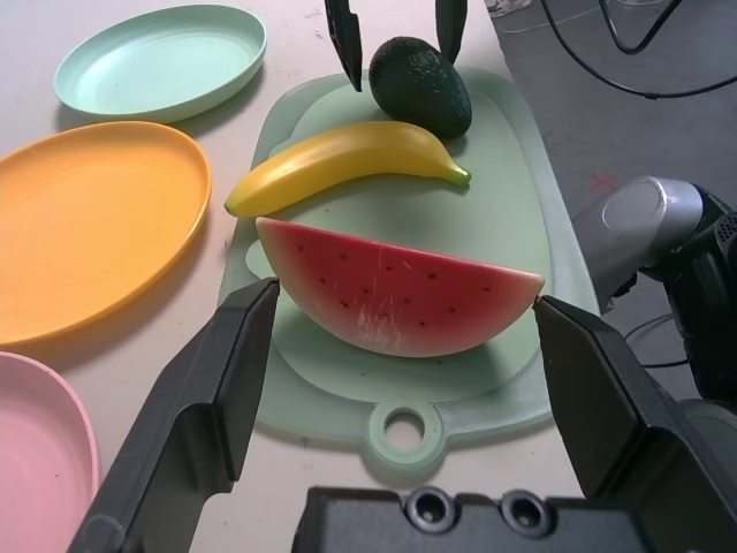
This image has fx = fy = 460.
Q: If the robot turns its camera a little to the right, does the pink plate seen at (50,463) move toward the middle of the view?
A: No
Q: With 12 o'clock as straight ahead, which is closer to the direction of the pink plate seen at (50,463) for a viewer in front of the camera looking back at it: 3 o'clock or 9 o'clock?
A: 3 o'clock
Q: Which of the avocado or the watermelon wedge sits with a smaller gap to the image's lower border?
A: The watermelon wedge
